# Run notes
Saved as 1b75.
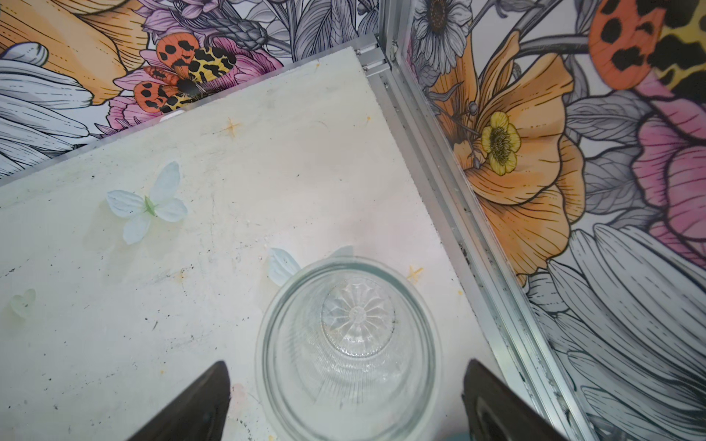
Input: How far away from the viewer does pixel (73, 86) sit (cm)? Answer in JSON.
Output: {"value_cm": 30.7}
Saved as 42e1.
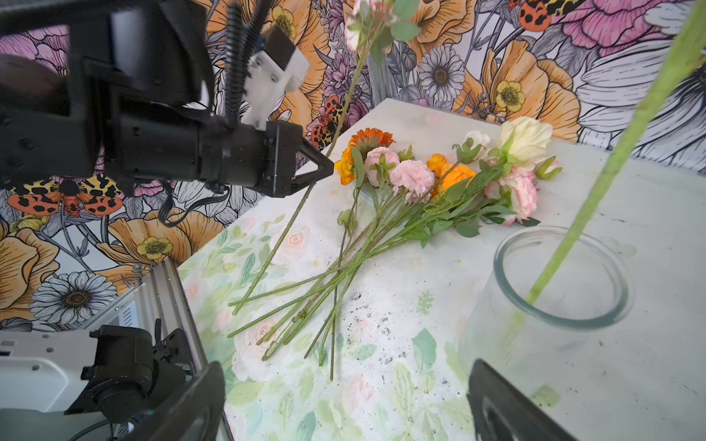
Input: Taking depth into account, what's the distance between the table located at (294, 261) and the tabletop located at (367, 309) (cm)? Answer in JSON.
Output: {"value_cm": 17.3}
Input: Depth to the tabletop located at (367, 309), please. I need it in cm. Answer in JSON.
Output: {"value_cm": 38.2}
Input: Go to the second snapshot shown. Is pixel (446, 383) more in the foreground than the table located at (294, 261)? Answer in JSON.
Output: {"value": true}
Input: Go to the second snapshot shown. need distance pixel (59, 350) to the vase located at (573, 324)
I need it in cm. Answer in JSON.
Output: {"value_cm": 43.9}
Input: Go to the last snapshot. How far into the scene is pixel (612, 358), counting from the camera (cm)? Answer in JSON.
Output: {"value_cm": 27.1}
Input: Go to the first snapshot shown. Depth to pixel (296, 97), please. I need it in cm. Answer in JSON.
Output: {"value_cm": 35.0}
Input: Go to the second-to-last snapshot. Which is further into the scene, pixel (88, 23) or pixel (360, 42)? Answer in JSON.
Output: {"value": "pixel (360, 42)"}
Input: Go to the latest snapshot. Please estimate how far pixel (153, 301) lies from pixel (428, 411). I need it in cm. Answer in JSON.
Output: {"value_cm": 56.4}
